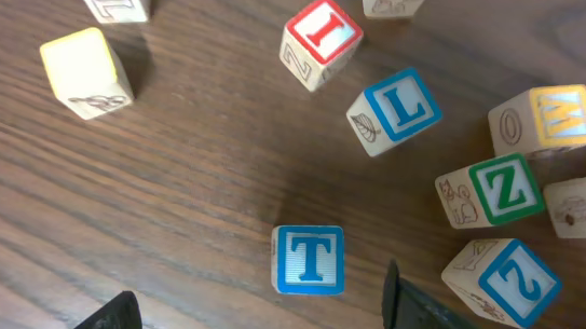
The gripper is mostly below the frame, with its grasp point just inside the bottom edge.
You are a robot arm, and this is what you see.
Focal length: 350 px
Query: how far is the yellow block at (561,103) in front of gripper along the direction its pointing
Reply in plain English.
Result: The approach depth from the fingertips to the yellow block at (561,103) is about 0.101 m.
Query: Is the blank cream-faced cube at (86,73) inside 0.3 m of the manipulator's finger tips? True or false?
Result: true
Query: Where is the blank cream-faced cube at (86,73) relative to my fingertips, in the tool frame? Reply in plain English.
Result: In the end effector's own frame, reaching the blank cream-faced cube at (86,73) takes a move of 0.080 m left, 0.052 m up and 0.101 m forward.
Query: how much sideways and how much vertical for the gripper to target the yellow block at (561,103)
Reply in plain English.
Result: To point right at the yellow block at (561,103), I need to shift 0.149 m right and 0.039 m up.
